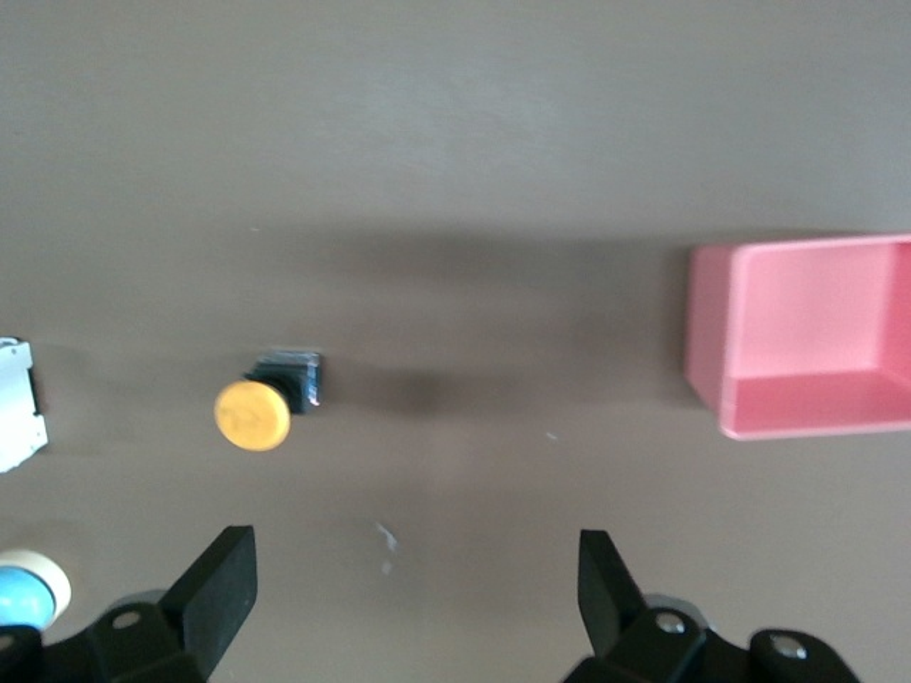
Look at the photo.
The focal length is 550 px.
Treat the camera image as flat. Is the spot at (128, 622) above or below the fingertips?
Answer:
below
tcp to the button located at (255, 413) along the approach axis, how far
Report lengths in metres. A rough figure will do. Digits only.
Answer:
0.13
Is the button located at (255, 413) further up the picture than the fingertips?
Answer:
yes
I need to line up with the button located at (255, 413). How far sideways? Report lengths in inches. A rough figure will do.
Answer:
left 4
